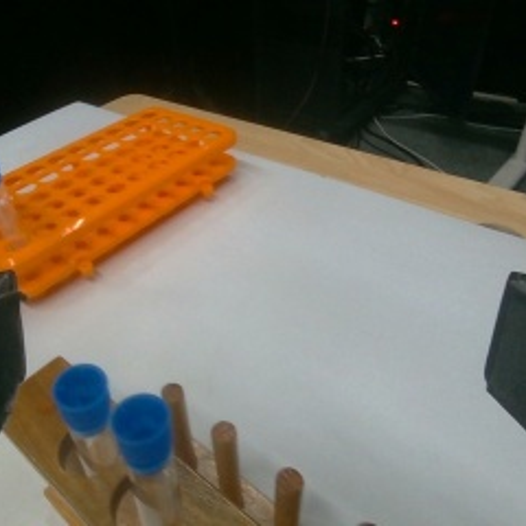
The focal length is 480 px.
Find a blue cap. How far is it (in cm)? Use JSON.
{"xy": [143, 415], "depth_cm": 13.3}
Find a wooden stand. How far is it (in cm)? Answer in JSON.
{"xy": [90, 502], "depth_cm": 15.2}
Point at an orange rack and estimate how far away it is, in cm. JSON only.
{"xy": [104, 187], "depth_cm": 38.3}
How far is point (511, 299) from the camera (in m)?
0.078
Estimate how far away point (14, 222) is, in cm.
32.5
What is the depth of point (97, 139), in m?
0.462
